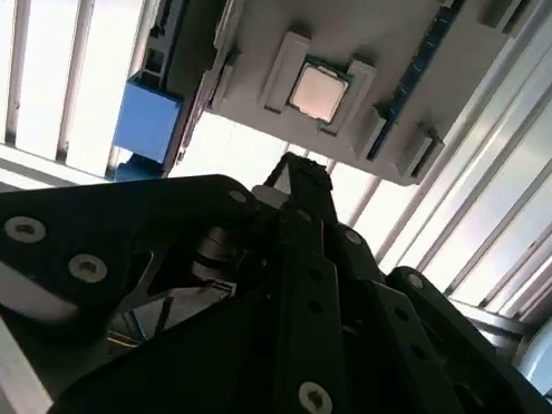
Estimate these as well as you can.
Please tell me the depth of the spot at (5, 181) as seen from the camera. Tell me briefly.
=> The spot at (5, 181) lies at roughly 14.2 in from the camera.
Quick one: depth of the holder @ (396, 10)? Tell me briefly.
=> Relative to the camera, the holder @ (396, 10) sits at a depth of 11.1 in.
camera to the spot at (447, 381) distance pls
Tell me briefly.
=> The spot at (447, 381) sits 3.2 in from the camera.
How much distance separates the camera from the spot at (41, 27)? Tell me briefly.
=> The spot at (41, 27) appears at a camera distance of 11.8 in.
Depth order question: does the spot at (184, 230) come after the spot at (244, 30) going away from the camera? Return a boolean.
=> False
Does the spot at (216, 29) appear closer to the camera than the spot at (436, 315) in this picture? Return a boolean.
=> False
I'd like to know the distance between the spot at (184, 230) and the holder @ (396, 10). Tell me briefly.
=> The distance from the spot at (184, 230) to the holder @ (396, 10) is 9.6 in.
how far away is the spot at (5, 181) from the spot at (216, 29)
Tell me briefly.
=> The spot at (216, 29) and the spot at (5, 181) are 11.6 in apart.
